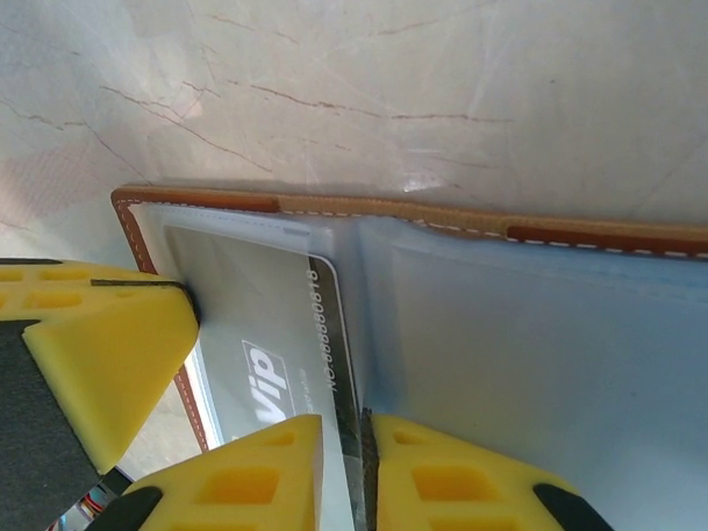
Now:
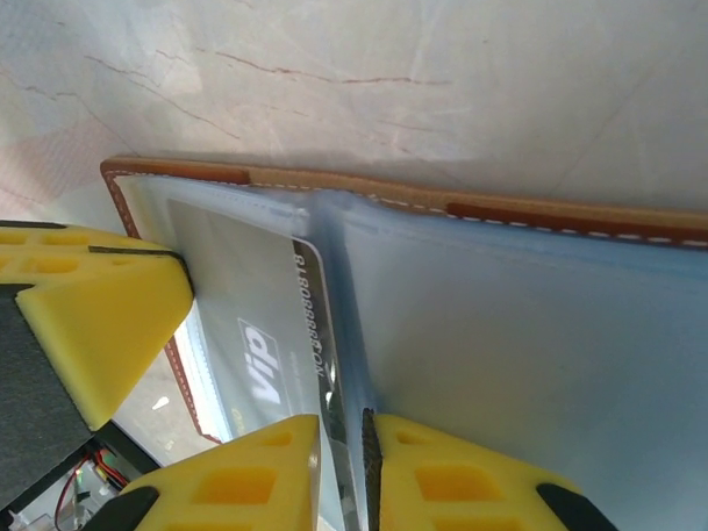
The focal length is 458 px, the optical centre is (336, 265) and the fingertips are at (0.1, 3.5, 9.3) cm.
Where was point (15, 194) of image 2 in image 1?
[4, 221]
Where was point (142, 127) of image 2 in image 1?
[160, 157]
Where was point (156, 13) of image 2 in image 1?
[186, 45]
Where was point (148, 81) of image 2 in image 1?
[170, 113]
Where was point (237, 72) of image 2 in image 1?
[274, 105]
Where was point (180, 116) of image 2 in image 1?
[205, 148]
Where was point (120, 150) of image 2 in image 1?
[132, 179]
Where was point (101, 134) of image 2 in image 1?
[112, 164]
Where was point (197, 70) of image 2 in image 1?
[227, 102]
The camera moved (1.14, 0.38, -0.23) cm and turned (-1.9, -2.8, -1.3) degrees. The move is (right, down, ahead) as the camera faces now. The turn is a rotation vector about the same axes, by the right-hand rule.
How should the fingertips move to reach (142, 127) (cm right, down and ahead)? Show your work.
Match in image 1: (160, 157)
Lens distortion: small
With the camera's turn undone = (160, 157) rotated by (1.9, 2.8, 1.3) degrees = (186, 139)
Disparity in x = 186 - 142 = 44 px
Pixels from centre = 186 - 336 = -150 px
Depth = (focal length * move right - pixels from centre * move ahead) / disparity = (458 * 1.14 - (-150) * (-0.23)) / 44 = (522.12 - 34.5) / 44 = 487.62 / 44 = 11.1 cm
Right of the camera = (x - centre x) * depth / focal length = (142 - 336) * 11.1 / 458 = -4.7 cm
Down from the camera = (y - centre y) * depth / focal length = (127 - 265) * 11.1 / 458 = -3.3 cm
From the fingertips = (right, down, depth) - fingertips = (-4.7, -3.3, 11.1) - (0.1, 3.5, 9.3) = (-4.8, -6.8, 1.8) cm
Between the fingers? no
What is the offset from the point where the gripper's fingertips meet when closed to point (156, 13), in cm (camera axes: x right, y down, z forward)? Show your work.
Match in image 1: (186, 45)
Lens distortion: small
With the camera's turn undone = (186, 45) rotated by (1.9, 2.8, 1.3) degrees = (213, 26)
Disparity in x = 213 - 156 = 57 px
Pixels from centre = 213 - 336 = -123 px
Depth = (focal length * move right - pixels from centre * move ahead) / disparity = (458 * 1.14 - (-123) * (-0.23)) / 57 = (522.12 - 28.29) / 57 = 493.83 / 57 = 8.7 cm
Right of the camera = (x - centre x) * depth / focal length = (156 - 336) * 8.7 / 458 = -3.4 cm
Down from the camera = (y - centre y) * depth / focal length = (13 - 265) * 8.7 / 458 = -4.8 cm
From the fingertips = (right, down, depth) - fingertips = (-3.4, -4.8, 8.7) - (0.1, 3.5, 9.3) = (-3.5, -8.3, -0.6) cm
Between the fingers? no
